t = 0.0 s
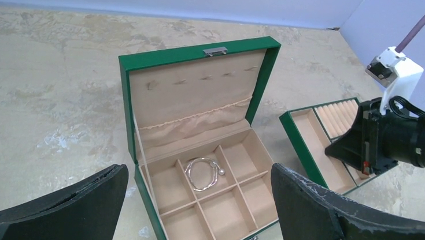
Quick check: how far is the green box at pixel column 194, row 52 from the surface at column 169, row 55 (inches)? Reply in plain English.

A string stretched from the green box at pixel column 194, row 52 to the surface at column 169, row 55 would measure 1.2 inches.

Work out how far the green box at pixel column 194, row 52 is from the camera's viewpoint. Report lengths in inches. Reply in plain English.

The green box at pixel column 194, row 52 is at a depth of 12.0 inches.

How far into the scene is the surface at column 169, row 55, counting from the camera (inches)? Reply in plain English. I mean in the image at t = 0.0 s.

The distance between the lens and the surface at column 169, row 55 is 11.7 inches.

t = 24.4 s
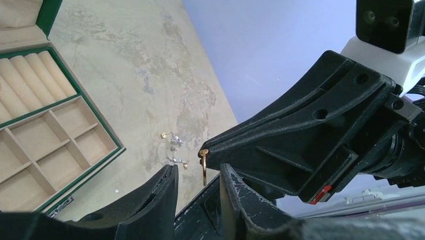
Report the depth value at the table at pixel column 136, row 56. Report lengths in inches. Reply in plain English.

The distance between the lens and the table at pixel column 136, row 56 is 20.8 inches.

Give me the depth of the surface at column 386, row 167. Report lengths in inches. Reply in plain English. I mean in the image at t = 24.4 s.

The camera is separated from the surface at column 386, row 167 by 8.2 inches.

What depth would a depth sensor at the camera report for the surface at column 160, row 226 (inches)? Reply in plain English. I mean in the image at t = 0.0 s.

The distance from the camera to the surface at column 160, row 226 is 13.3 inches.

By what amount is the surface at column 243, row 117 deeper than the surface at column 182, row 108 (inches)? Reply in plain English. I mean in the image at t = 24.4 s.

The surface at column 243, row 117 is farther from the camera than the surface at column 182, row 108 by 9.7 inches.

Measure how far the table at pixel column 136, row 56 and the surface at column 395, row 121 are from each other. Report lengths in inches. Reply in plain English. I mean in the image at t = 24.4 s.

In the real scene, the table at pixel column 136, row 56 and the surface at column 395, row 121 are separated by 19.0 inches, point to point.

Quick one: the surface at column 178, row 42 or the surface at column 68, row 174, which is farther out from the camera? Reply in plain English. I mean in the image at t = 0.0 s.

As for the surface at column 68, row 174 and the surface at column 178, row 42, the farther away is the surface at column 178, row 42.

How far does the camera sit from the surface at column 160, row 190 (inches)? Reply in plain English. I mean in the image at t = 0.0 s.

The depth of the surface at column 160, row 190 is 16.4 inches.

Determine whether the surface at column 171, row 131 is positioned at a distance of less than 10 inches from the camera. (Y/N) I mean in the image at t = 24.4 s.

N

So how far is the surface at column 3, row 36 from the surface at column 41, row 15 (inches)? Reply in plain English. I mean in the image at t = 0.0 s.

The vector from the surface at column 3, row 36 to the surface at column 41, row 15 has a length of 3.7 inches.

